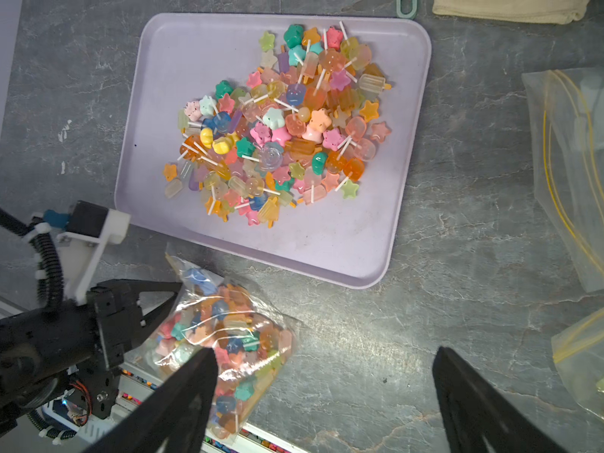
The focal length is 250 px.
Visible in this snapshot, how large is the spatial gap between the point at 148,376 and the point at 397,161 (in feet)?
1.38

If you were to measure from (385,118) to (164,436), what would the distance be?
0.29 m

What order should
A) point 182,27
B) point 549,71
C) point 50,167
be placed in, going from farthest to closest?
1. point 50,167
2. point 182,27
3. point 549,71

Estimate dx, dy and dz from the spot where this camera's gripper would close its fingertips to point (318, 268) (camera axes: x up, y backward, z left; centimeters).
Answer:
(0.3, -20.0, -1.2)

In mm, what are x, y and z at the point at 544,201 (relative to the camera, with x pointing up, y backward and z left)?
(23, -229, -237)

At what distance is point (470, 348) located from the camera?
0.25 meters

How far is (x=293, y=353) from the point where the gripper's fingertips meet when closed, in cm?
23.1

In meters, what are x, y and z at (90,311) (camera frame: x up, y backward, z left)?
(-0.076, -0.264, 0.202)

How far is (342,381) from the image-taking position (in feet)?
0.95

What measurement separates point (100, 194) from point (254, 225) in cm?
25.8

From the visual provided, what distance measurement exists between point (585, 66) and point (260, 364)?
0.45 m

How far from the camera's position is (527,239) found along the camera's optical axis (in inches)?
9.20

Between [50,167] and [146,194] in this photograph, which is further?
[50,167]

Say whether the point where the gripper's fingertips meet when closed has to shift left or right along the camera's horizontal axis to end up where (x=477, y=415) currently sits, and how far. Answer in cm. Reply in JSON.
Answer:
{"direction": "right", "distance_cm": 4.0}

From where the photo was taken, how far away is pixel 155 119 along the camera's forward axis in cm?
36.9

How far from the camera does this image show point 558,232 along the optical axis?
8.90 inches

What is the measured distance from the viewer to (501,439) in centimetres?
5.9

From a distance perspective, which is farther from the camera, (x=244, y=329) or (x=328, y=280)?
(x=244, y=329)

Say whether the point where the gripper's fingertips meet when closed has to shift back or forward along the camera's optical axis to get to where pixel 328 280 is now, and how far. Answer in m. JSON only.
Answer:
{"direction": "forward", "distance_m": 0.191}

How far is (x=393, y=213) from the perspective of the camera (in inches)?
10.55

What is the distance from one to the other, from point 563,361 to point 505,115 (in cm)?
23.0

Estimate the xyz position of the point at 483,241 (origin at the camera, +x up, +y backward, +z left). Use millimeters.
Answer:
(-14, -246, -186)

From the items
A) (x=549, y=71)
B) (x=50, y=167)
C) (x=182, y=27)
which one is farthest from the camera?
(x=50, y=167)

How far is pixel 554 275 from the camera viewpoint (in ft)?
0.74

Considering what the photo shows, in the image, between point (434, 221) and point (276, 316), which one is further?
point (276, 316)

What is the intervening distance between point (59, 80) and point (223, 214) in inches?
14.35

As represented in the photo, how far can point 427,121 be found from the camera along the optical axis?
26.2 cm
